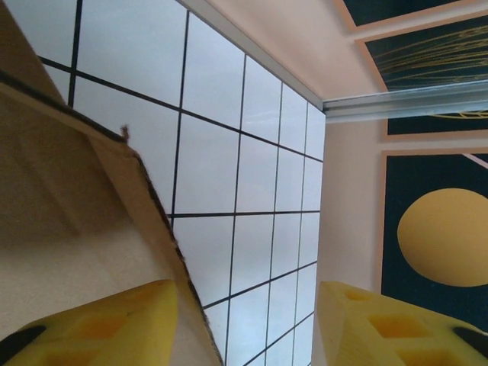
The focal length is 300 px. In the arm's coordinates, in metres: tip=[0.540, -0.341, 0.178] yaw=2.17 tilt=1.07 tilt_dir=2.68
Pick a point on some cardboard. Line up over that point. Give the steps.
Cardboard: at (87, 235)
Spot straight below the gripper: (49, 246)
Error right in the image: about 0.019 m
Error up in the image: about 0.003 m
Image right, in the arm's axes = (cos(yaw), sin(yaw)) = (cos(2.17), sin(2.17)) = (-0.564, 0.826)
Image up, in the arm's axes = (-sin(yaw), cos(yaw)) = (-0.826, -0.564)
Move = error right * image right + error up * image up = 0.019 * (-0.564, 0.826) + 0.003 * (-0.826, -0.564) = (-0.013, 0.014) m
New position = tip + move = (0.540, -0.341) + (-0.013, 0.014) = (0.527, -0.327) m
Length of the move = sqrt((-0.013)^2 + 0.014^2) = 0.019 m
Lined up already (within 0.02 m)? 0.019 < 0.02, so yes
